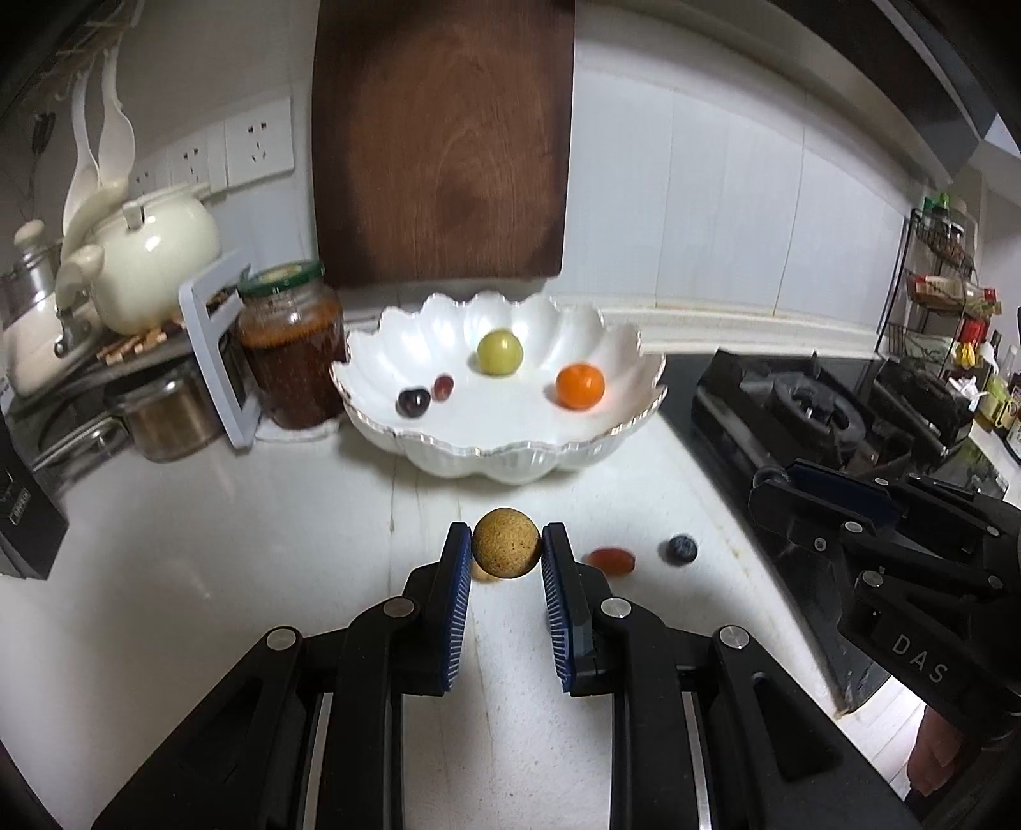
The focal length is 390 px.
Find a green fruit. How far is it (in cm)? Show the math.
Position in the image: (498, 352)
Edges: (476, 352), (522, 352)
Apparent size = 522 - 476 = 46 px
Real size ≈ 4.7 cm
Depth = focal length · real size / apparent size = 390 · 4.7 / 46 = 39.8 cm
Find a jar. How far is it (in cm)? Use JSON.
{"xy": [288, 324], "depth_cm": 27.8}
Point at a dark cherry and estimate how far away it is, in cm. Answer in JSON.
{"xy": [413, 401], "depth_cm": 33.5}
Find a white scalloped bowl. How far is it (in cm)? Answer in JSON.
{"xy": [505, 430], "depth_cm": 33.6}
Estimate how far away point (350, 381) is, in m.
0.30
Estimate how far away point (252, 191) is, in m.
0.31
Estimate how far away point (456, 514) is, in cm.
27.2
